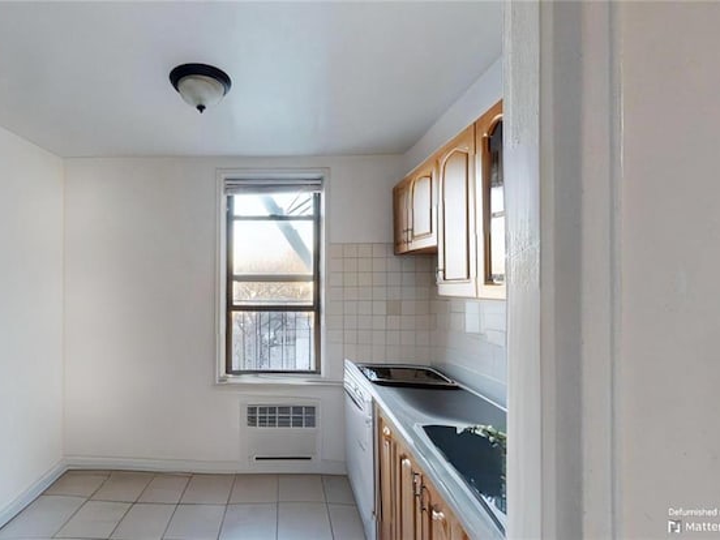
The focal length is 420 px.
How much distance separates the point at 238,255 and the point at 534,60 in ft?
10.5

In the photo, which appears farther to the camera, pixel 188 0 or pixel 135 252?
pixel 135 252

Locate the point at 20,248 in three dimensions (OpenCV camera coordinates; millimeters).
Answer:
(-2273, -144, 2691)

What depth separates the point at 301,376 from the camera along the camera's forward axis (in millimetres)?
3324

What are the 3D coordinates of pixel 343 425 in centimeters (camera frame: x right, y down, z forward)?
(-13, 120, 322)

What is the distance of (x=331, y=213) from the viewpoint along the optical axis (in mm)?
3263

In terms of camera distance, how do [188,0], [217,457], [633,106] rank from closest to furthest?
1. [633,106]
2. [188,0]
3. [217,457]

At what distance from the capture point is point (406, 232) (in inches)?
110

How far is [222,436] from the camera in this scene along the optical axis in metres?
3.20

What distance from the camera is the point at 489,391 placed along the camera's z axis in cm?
223

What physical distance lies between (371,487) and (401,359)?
3.44 feet

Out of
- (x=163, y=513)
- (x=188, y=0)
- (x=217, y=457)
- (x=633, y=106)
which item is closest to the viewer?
(x=633, y=106)

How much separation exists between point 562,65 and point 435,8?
1.36 meters

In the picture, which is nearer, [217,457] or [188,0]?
[188,0]

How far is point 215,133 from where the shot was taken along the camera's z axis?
2744mm

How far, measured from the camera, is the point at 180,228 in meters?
3.23

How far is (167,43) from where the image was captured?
166 centimetres

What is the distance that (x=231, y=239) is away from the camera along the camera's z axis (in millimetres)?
3370

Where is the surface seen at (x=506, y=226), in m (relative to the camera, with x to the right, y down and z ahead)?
(0.17, -0.05, 0.48)

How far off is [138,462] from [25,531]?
31.7 inches

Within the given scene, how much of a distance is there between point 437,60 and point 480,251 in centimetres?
90

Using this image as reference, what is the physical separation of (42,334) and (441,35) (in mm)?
3216
